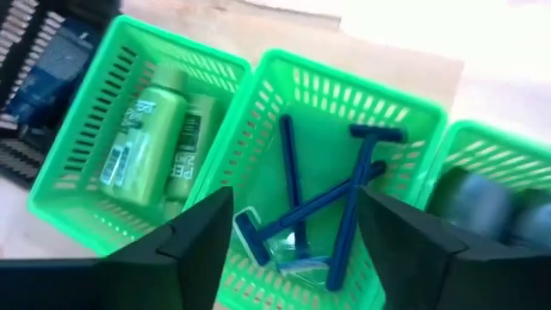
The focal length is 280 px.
From the jaws, how far left or right is the green basket at (100, 222)? (in cm)
Left by 13.4 centimeters.
What translation, sideways and vertical only, points the jaws at the green tray at (494, 153)? (in cm)
Right by 11.1 centimeters, then up by 0.2 centimeters.
With 11 centimeters more along my pointing direction, would I still be short of the green basket at (100, 222)? Write 1 for yes and 0 for no.
0
